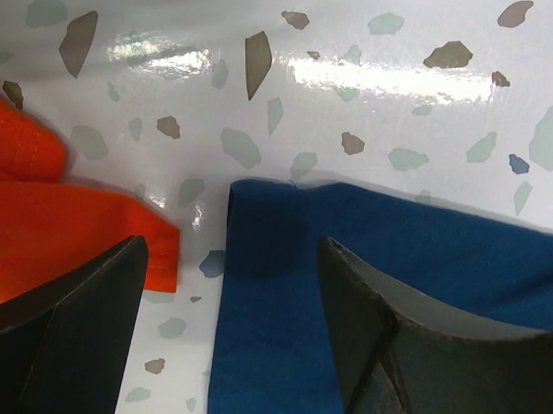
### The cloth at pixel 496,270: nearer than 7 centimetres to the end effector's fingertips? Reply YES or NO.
NO

